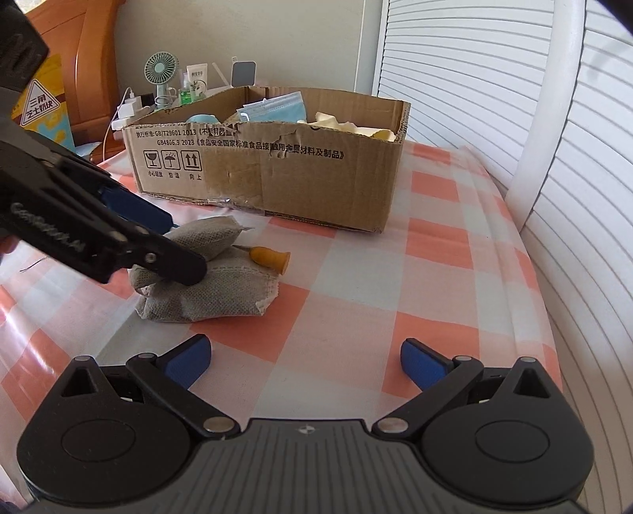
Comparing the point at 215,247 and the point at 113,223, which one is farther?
the point at 215,247

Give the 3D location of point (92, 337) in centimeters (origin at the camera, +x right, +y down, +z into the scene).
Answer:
(-13.3, 4.1, 14.6)

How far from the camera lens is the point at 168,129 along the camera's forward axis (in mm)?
206

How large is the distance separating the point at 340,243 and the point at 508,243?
0.538ft

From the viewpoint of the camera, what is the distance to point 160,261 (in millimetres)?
133

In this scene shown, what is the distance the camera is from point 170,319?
15.7 cm

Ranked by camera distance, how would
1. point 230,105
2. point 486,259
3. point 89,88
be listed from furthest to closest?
1. point 89,88
2. point 230,105
3. point 486,259

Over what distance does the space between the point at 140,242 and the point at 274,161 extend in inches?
4.68

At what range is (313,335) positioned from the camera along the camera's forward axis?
0.525 feet

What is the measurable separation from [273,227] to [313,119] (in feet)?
0.838

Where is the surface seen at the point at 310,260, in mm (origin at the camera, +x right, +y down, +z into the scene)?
(3, -7, 205)

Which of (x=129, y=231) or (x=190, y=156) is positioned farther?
(x=190, y=156)

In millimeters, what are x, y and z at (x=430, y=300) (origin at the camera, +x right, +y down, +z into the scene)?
(80, 19, 178)

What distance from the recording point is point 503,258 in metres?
0.212

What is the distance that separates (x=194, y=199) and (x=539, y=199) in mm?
381

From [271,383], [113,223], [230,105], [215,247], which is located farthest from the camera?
[230,105]

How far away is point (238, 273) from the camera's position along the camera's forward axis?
162 mm

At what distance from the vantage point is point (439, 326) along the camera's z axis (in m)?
0.162

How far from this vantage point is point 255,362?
5.74 inches

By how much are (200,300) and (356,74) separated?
0.993 metres

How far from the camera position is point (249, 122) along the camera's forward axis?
7.35 inches

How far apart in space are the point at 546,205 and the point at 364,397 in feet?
1.014

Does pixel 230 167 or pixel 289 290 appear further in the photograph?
pixel 230 167
